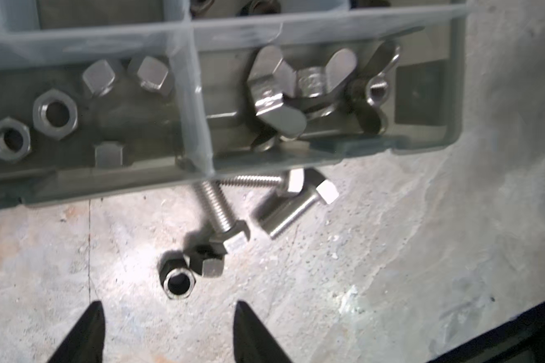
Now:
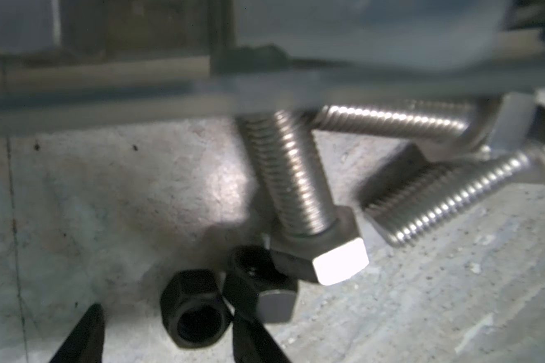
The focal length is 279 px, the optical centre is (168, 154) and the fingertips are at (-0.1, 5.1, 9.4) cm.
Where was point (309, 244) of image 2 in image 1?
[223, 236]
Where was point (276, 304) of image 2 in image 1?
[211, 265]
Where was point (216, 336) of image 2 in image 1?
[188, 291]
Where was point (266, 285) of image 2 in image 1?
[207, 258]
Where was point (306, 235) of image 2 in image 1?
[222, 232]
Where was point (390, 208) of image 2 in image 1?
[268, 221]
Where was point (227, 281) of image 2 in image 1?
[191, 260]
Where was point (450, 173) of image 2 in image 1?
[289, 202]
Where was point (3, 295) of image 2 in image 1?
[81, 275]
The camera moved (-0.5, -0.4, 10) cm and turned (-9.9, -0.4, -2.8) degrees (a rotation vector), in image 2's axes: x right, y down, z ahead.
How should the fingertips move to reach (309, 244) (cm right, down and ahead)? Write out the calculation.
In image 1: (223, 236)
Lens distortion: small
Corrected for the turn = (223, 236) rotated by (9.9, 0.4, 2.8) degrees = (220, 188)
Shift in x = 220 - 309 = -89 px
Pixels from centre = 220 - 168 = 52 px
Depth = (focal length · move right - pixels from centre · move ahead) / shift = (279 · (-0.5) - 52 · 10) / (-89) = (-139.5 - 520) / (-89) = -659.5 / (-89) = 7.4 cm
Right of the camera ≈ 3.8 cm
Down from the camera ≈ 2.2 cm
From the fingertips = (right, down, depth) - fingertips = (3.8, 2.2, 7.4) - (-0.1, 5.1, 9.4) = (3.9, -2.9, -2.0) cm
Would the fingertips close on that exact spot? no
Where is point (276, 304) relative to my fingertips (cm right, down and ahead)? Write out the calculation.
In image 1: (211, 265)
Lens distortion: small
Corrected for the turn = (211, 265) rotated by (9.9, 0.4, 2.8) degrees = (207, 214)
Shift in y = 214 - 304 = -90 px
Pixels from centre = 214 - 154 = 60 px
Depth = (focal length · move down - pixels from centre · move ahead) / shift = (279 · (-0.4) - 60 · 10) / (-90) = (-111.6 - 600) / (-90) = -711.6 / (-90) = 7.9 cm
Right of the camera ≈ 3.1 cm
Down from the camera ≈ 4.0 cm
From the fingertips = (right, down, depth) - fingertips = (3.1, 4.0, 7.9) - (-0.1, 5.1, 9.4) = (3.2, -1.1, -1.5) cm
Would the fingertips close on that exact spot? maybe
